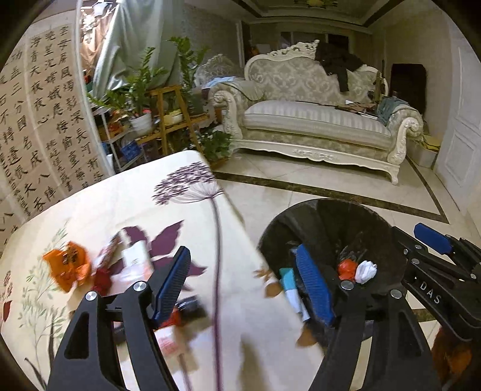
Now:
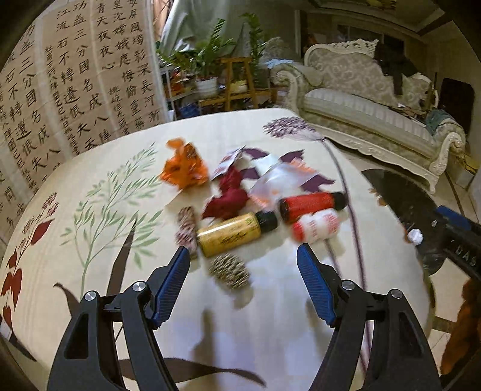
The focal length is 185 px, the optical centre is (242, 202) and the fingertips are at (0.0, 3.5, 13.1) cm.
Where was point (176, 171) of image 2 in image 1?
[58, 278]
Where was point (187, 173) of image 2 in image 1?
[66, 279]
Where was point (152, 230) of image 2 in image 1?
[62, 325]
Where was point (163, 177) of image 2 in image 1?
[55, 281]
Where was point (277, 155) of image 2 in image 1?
[152, 236]
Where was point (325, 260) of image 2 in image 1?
[175, 373]
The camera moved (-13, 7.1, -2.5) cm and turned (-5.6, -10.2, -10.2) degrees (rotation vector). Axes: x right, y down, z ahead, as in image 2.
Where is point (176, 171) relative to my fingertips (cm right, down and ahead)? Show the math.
In image 1: (58, 278)
Lens distortion: too large to triangulate
Depth by eye ≈ 18.6 cm
Right of the camera ≈ -7.1 cm
Down from the camera ≈ -3.2 cm
From the fingertips = (right, down, depth) - fingertips = (-7.1, -3.2, 18.6) - (0.0, 3.5, 13.1) = (-7.1, -6.7, 5.5) cm
Between the fingers? no
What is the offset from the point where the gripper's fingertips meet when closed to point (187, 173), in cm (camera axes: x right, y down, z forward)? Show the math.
In image 1: (66, 279)
Lens distortion: too large to triangulate
Depth by eye ≈ 18.7 cm
Right of the camera ≈ -5.8 cm
Down from the camera ≈ -3.0 cm
From the fingertips = (right, down, depth) - fingertips = (-5.8, -3.0, 18.7) - (0.0, 3.5, 13.1) = (-5.8, -6.5, 5.6) cm
Between the fingers? no
